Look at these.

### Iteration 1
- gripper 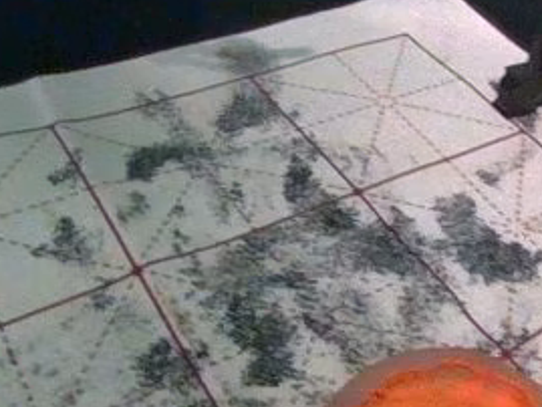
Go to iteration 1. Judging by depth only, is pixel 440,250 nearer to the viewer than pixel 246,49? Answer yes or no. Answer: yes

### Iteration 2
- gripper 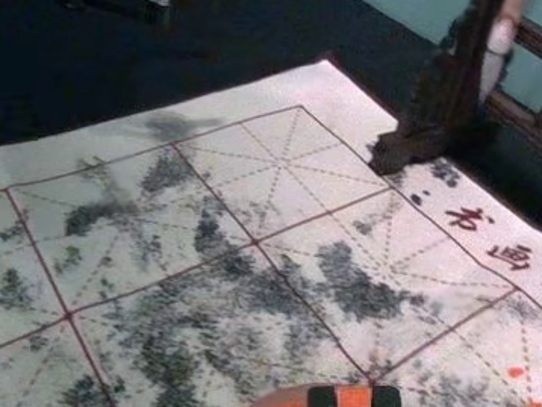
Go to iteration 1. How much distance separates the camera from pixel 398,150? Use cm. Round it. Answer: 37
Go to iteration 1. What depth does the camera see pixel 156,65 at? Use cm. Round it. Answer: 41
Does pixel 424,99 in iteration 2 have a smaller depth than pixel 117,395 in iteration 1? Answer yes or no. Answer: no
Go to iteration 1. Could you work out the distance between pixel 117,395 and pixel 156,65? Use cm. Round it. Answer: 19
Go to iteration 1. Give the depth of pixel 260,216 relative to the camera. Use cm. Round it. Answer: 33
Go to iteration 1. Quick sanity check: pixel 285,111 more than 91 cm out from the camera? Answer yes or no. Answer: no
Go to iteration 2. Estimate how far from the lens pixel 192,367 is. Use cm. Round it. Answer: 26
